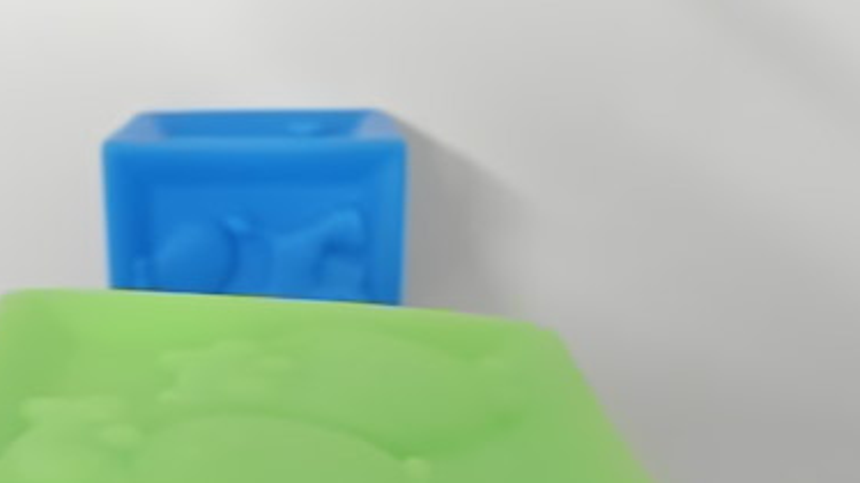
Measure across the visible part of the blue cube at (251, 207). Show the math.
True size ≈ 5.4 cm
Endpoints: (106, 207), (403, 207)
Apparent size = 403 − 106 = 297 px
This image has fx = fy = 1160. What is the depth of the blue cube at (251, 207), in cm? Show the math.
Depth = focal length × true size / apparent size = 1160 × 5.4 / 297 = 21.1 cm
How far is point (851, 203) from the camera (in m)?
0.260
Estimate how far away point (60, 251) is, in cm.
26.3
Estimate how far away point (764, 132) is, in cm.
25.6
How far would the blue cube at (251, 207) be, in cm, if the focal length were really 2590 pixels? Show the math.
Depth = focal length × true size / apparent size = 2590 × 5.4 / 297 = 47.1 cm
